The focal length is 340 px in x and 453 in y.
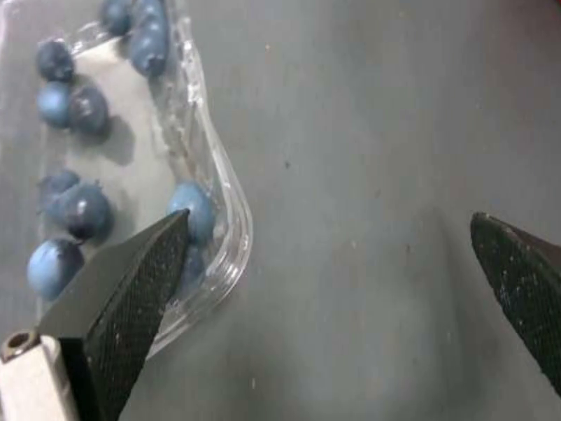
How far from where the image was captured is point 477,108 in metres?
0.158

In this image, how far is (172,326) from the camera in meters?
0.140

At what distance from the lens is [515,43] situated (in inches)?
6.76

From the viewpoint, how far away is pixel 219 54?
0.211 meters

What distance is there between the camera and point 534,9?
7.09 inches

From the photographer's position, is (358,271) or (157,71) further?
(157,71)

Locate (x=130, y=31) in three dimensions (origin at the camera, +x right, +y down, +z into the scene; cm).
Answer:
(-9.9, -8.9, 22.8)

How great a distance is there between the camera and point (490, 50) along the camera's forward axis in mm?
173

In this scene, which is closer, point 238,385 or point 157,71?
point 238,385

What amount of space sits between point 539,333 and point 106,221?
0.172 m

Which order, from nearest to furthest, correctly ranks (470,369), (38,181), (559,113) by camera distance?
1. (470,369)
2. (559,113)
3. (38,181)

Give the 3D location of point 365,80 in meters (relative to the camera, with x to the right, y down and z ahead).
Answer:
(0.046, -0.052, 0.179)

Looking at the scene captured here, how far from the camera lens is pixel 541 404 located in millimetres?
104

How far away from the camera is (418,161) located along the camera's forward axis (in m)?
0.151

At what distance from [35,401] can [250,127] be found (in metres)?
0.133

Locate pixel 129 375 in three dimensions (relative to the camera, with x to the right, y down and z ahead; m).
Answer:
(-0.037, 0.031, 0.086)

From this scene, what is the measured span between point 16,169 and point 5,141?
0.93 inches

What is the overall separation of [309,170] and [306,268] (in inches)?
1.50

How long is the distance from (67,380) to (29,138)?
184mm

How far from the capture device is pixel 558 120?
0.479 feet

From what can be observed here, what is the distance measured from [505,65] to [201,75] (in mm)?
168

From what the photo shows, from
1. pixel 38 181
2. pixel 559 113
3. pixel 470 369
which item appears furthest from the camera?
pixel 38 181

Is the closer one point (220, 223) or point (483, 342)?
point (483, 342)
